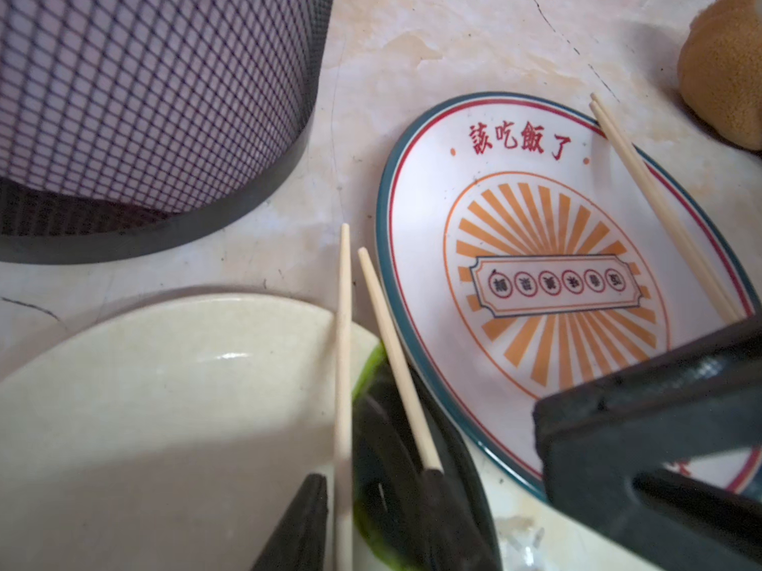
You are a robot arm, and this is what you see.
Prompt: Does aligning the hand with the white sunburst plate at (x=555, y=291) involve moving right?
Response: yes

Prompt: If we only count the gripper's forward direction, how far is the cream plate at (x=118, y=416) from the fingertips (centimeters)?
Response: 1.2

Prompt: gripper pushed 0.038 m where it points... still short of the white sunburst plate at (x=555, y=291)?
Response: yes

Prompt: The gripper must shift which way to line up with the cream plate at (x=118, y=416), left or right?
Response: left

